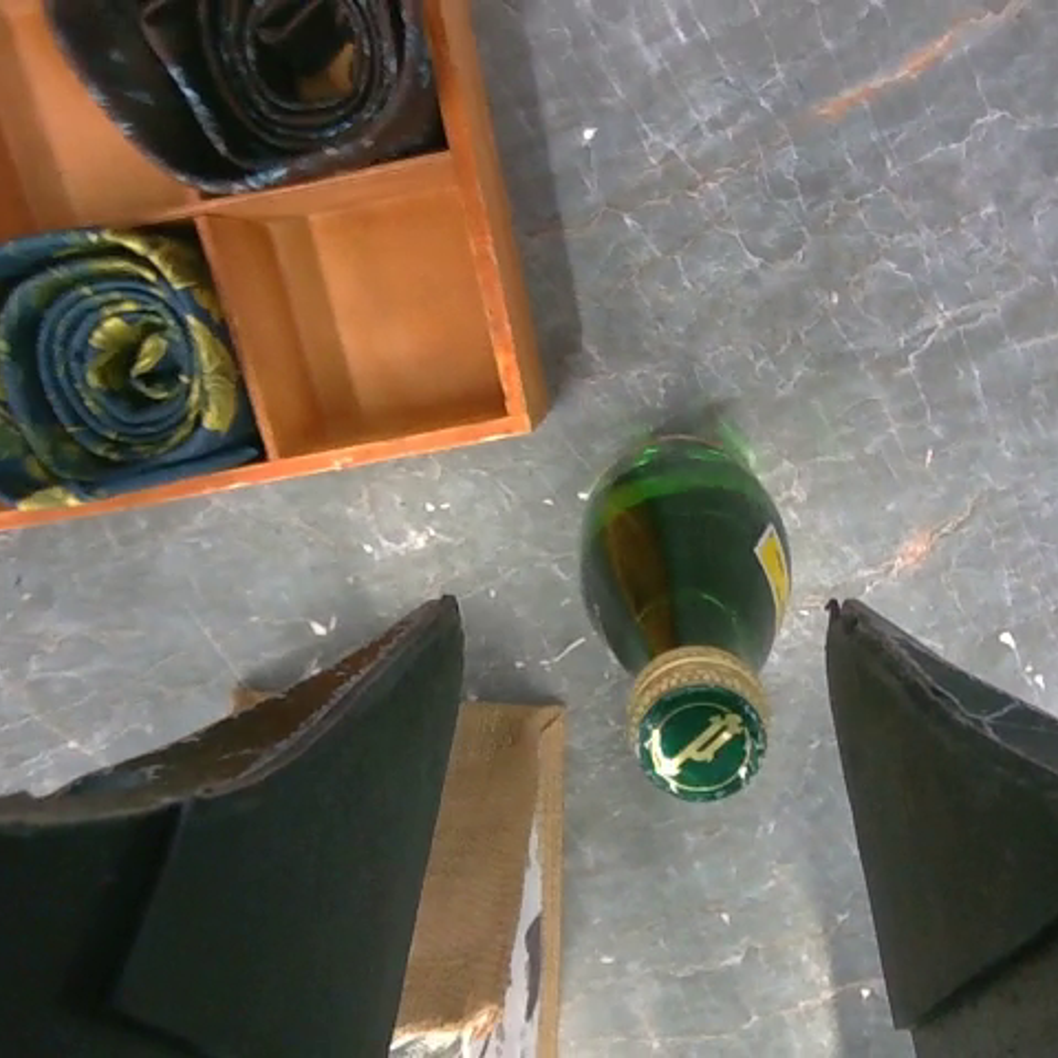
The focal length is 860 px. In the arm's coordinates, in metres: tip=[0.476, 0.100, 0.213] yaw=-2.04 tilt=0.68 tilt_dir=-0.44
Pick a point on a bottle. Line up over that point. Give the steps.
Bottle: pixel (684, 563)
Where the gripper would land: (649, 537)
Offset right in the image ≈ 0.009 m
Offset up in the image ≈ -0.004 m
Image right, in the arm's axes = (cos(yaw), sin(yaw)) = (cos(-2.04), sin(-2.04)) = (-0.452, -0.892)
Image up, in the arm's axes = (-sin(yaw), cos(yaw)) = (0.892, -0.452)
Move = offset right * image right + offset up * image up = 0.009 * (-0.452, -0.892) + (-0.004) * (0.892, -0.452) = (-0.008, -0.006) m
New position = tip + move = (0.476, 0.100) + (-0.008, -0.006) = (0.468, 0.094) m
Length of the move = sqrt((-0.008)^2 + (-0.006)^2) = 0.010 m
Already lined up (within 0.02 m)? 0.010 < 0.02, so yes
